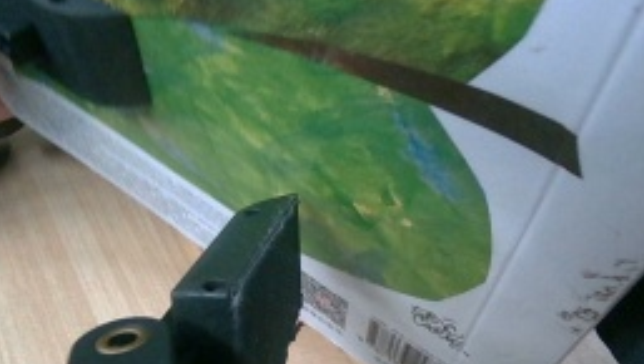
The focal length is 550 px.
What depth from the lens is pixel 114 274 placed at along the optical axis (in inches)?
7.87

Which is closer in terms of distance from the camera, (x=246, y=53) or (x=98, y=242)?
(x=246, y=53)

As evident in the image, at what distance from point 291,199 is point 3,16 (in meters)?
0.074

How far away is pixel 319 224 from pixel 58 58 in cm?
6.8

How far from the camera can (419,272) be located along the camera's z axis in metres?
0.086

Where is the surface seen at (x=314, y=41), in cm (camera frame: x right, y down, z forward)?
(-0.1, -2.1, 8.2)

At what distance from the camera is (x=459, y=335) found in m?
0.089

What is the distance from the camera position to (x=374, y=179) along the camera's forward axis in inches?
3.17

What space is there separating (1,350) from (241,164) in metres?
0.142

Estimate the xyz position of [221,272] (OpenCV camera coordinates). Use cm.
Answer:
(-1.3, 1.2, 7.3)

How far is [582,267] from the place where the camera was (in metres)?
0.063

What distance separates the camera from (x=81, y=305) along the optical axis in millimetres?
196

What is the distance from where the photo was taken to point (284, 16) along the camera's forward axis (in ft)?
0.277

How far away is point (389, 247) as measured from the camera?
0.088 m

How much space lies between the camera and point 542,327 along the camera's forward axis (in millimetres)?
74

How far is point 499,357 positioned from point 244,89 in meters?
0.060

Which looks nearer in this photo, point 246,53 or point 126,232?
point 246,53

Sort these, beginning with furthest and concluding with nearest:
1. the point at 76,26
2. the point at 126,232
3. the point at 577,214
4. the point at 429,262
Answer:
the point at 126,232, the point at 76,26, the point at 429,262, the point at 577,214

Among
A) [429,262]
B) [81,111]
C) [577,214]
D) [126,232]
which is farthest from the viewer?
[126,232]

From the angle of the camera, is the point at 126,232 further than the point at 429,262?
Yes

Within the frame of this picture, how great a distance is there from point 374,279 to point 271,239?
0.025 metres

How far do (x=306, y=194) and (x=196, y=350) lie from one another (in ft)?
0.113

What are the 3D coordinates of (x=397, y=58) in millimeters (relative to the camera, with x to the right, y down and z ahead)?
(9, -15, 65)
